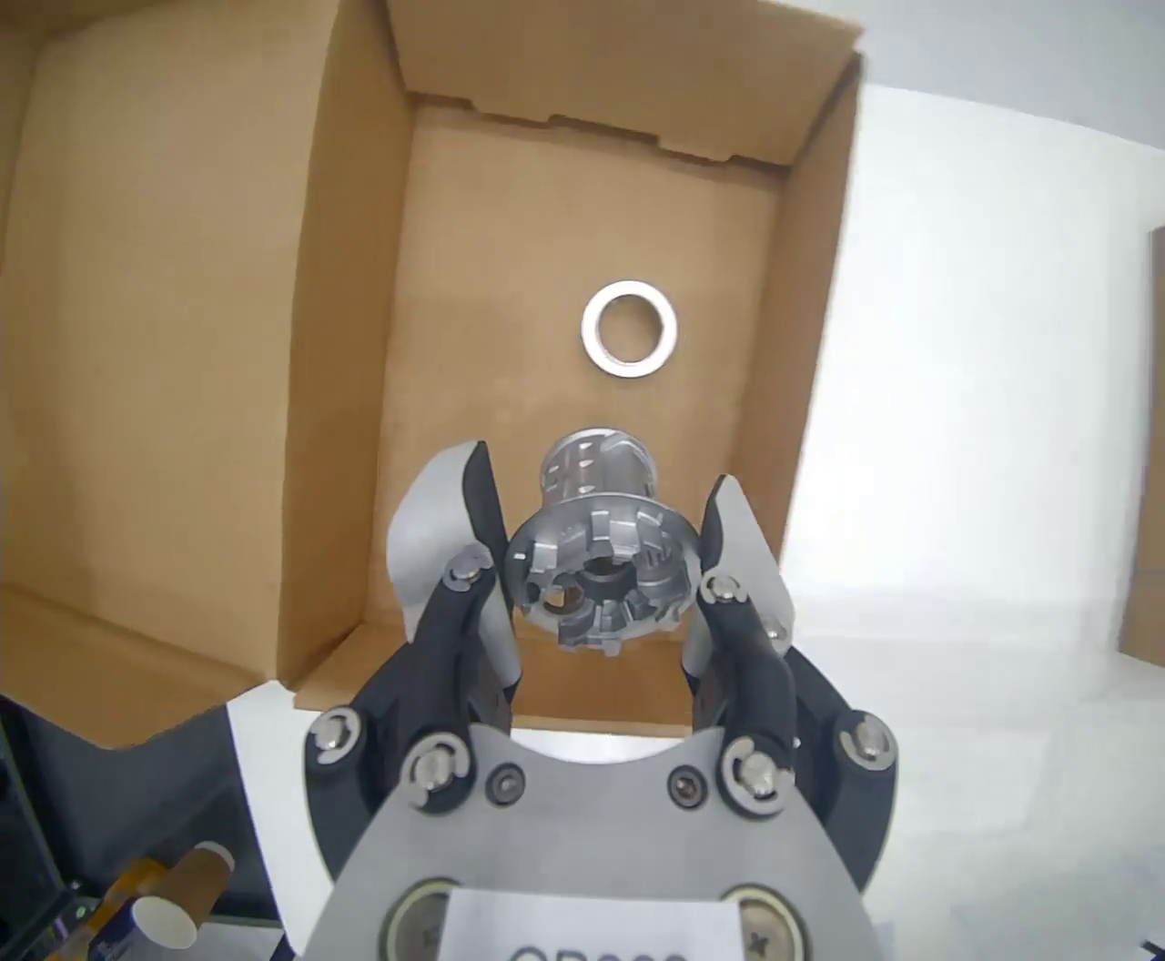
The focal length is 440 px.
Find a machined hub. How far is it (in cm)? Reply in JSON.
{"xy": [601, 501], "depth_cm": 11.0}
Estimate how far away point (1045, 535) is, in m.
0.267
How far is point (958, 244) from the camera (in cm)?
24.0
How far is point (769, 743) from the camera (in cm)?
6.3
